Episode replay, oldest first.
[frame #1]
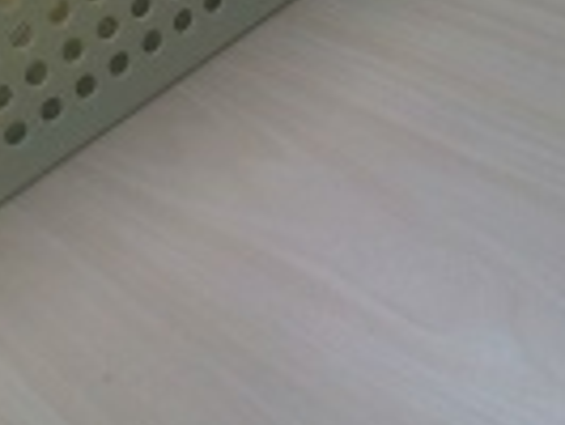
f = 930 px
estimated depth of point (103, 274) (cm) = 28
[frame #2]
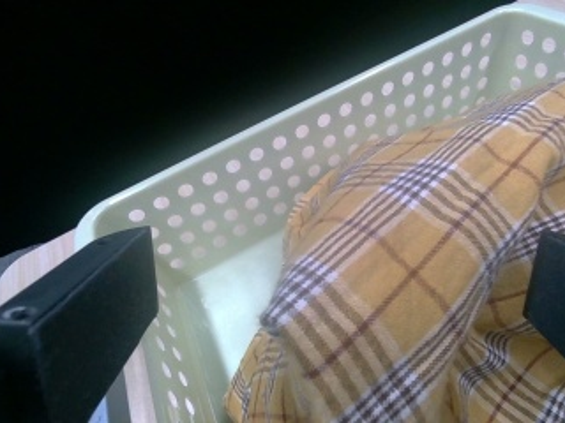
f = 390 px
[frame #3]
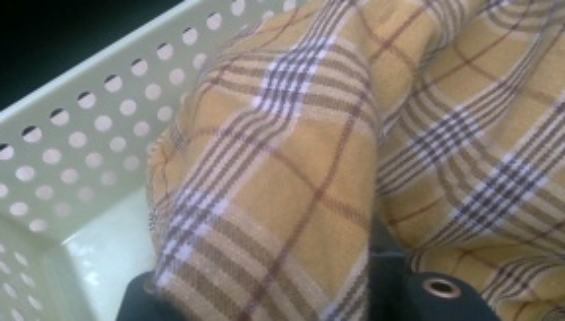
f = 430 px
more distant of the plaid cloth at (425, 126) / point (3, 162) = point (3, 162)
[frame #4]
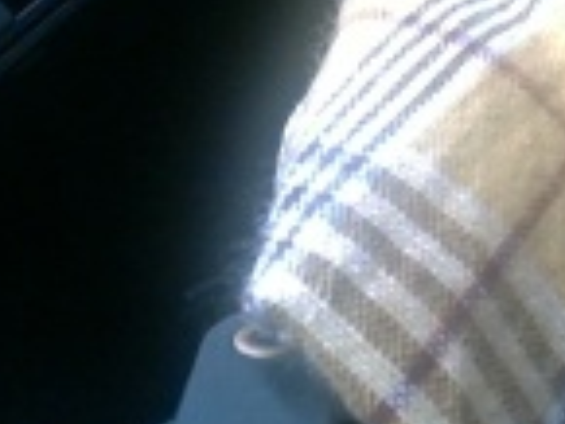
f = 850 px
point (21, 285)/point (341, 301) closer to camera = point (341, 301)
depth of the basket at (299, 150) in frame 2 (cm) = 24
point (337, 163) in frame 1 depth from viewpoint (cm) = 30
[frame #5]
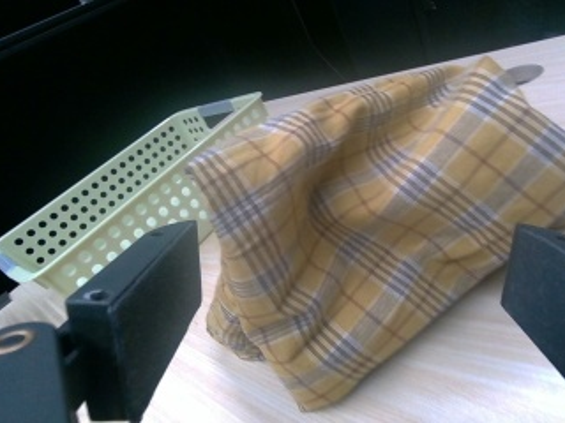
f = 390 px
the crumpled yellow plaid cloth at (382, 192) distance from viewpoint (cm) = 18
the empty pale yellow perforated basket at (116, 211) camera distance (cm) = 34
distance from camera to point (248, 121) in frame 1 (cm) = 33
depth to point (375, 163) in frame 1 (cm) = 30
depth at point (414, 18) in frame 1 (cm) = 35
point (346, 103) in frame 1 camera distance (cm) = 32
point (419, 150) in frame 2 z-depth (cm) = 11
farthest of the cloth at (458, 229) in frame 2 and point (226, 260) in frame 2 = point (226, 260) in frame 2
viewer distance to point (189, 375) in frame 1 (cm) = 25
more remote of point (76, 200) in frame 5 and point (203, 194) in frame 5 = point (76, 200) in frame 5
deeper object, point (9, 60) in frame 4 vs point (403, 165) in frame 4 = point (9, 60) in frame 4
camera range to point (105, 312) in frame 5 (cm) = 6
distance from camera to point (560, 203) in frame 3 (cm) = 9
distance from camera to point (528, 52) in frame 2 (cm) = 24
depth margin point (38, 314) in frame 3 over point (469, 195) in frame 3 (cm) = 9
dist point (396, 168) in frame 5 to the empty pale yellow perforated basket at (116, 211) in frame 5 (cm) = 25
